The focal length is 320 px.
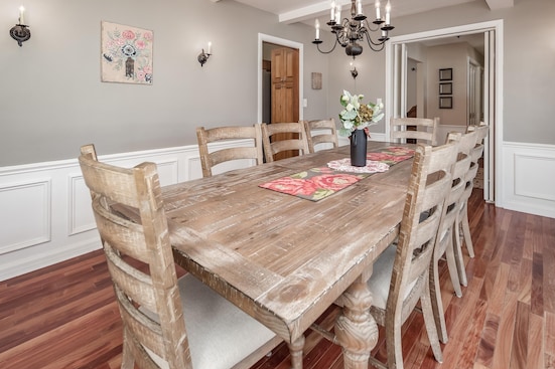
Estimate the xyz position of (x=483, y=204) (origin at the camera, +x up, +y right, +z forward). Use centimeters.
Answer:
(-25, 250, 383)

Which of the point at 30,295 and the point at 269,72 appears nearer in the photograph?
the point at 30,295

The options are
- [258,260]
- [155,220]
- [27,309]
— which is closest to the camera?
[155,220]

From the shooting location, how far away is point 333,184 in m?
1.60

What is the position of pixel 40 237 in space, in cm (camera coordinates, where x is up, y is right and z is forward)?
(-40, -176, 248)

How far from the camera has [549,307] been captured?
179 cm

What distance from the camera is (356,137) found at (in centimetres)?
198

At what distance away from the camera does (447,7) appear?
384 cm

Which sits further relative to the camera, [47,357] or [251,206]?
[47,357]

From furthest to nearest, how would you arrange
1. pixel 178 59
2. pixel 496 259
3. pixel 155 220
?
pixel 178 59
pixel 496 259
pixel 155 220

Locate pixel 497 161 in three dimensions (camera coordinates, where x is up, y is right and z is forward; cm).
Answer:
(27, 256, 368)

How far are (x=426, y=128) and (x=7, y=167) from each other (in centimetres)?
692

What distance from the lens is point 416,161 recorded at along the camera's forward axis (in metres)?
0.96

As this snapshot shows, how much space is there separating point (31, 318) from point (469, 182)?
8.87 feet

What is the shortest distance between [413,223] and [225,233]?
1.95 ft

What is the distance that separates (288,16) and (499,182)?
10.6 feet

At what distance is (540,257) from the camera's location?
2407mm

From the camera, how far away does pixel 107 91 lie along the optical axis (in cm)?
274

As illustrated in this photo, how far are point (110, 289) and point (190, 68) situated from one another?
2176mm

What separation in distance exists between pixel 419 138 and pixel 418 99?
13.6 ft

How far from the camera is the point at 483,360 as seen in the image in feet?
4.67

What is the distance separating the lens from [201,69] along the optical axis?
339cm

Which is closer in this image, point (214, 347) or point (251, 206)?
point (214, 347)
